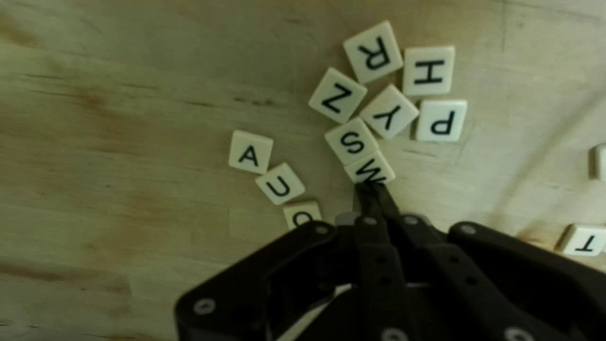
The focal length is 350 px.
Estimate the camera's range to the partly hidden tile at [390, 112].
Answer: 149 millimeters
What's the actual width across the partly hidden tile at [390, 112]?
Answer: 19 millimeters
